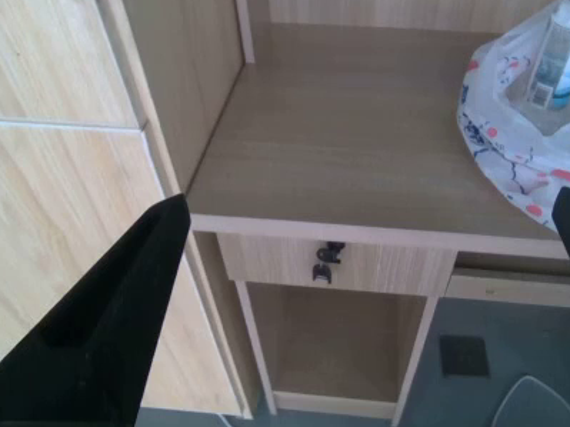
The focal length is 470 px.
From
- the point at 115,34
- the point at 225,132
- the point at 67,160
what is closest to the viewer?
the point at 115,34

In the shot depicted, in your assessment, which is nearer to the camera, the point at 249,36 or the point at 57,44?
the point at 57,44

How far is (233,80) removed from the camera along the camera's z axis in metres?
0.705

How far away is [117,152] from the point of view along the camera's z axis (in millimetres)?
506

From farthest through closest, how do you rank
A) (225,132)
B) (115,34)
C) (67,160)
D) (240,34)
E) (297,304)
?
1. (297,304)
2. (240,34)
3. (225,132)
4. (67,160)
5. (115,34)

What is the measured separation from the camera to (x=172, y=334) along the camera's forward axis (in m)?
0.769

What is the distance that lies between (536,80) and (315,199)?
0.311 meters

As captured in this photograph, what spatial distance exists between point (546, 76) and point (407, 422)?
0.778m

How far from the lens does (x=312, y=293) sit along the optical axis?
109.1 centimetres

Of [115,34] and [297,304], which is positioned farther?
[297,304]

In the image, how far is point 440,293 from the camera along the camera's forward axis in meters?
0.603

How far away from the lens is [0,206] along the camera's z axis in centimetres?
61.3

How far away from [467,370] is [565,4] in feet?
2.711

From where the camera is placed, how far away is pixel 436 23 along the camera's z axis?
0.775 meters

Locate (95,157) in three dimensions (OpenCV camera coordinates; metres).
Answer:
(-0.199, -0.058, 0.520)

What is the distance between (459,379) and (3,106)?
3.301 feet

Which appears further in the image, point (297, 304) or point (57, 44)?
point (297, 304)

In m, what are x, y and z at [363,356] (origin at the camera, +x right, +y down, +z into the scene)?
(0.169, 0.306, 0.988)

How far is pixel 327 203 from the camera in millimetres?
545

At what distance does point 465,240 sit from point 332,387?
567mm

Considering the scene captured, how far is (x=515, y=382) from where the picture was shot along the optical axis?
1035 millimetres

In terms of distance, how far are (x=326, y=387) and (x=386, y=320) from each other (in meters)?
0.200

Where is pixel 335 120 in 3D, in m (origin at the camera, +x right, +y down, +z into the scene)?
(0.069, -0.124, 0.641)
